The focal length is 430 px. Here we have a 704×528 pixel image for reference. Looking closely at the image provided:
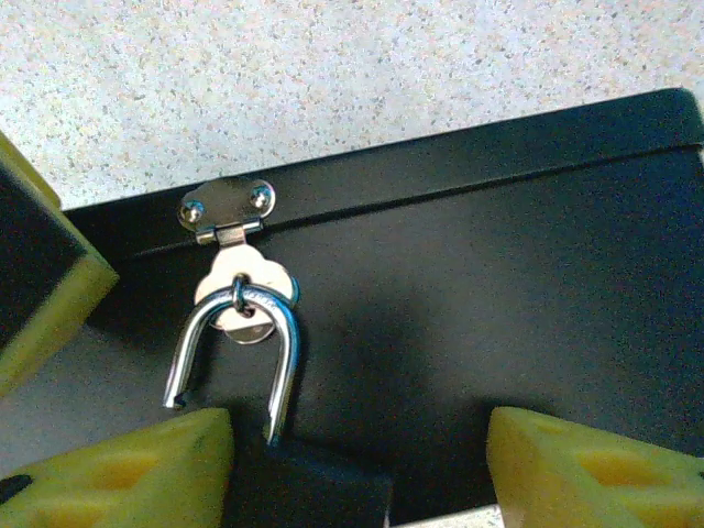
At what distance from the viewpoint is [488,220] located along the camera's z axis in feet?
0.34

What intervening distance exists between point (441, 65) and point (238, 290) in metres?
0.27

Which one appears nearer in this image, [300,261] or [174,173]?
[300,261]

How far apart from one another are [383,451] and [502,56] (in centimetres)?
29.9

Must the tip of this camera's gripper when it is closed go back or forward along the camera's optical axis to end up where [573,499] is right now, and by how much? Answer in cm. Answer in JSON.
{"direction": "back", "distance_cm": 3.4}

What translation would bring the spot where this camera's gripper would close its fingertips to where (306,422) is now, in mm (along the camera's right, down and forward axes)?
(-12, 0, 2)

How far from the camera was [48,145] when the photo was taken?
0.30 meters

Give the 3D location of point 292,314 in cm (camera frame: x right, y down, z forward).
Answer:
(-1.4, 1.0, 9.7)

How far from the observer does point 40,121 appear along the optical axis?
0.30m

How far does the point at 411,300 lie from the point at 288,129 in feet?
0.76

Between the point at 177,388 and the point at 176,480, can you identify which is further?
the point at 177,388

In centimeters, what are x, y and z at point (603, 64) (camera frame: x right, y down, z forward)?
(17.6, -14.4, 30.0)

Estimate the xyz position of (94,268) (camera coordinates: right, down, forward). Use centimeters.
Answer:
(-4.3, 0.0, 7.2)

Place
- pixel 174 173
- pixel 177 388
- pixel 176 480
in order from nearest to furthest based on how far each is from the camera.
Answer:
pixel 176 480 → pixel 177 388 → pixel 174 173

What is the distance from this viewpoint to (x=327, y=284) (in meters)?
0.10

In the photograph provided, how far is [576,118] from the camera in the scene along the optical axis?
10.7 centimetres

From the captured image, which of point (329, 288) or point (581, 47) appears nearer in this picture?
point (329, 288)

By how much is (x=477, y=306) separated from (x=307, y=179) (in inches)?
1.96

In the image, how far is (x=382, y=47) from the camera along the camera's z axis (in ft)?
1.01

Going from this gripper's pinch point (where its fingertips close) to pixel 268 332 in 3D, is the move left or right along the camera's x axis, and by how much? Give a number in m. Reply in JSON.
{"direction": "left", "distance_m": 0.021}

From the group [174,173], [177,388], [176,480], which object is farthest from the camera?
[174,173]

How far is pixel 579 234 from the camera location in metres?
0.10

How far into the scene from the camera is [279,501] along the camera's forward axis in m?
0.08

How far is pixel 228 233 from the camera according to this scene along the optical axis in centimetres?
9.9

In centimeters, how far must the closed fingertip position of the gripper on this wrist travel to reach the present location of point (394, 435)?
0.9

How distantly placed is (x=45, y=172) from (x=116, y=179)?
0.168ft

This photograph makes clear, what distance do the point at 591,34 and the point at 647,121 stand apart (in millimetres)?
255
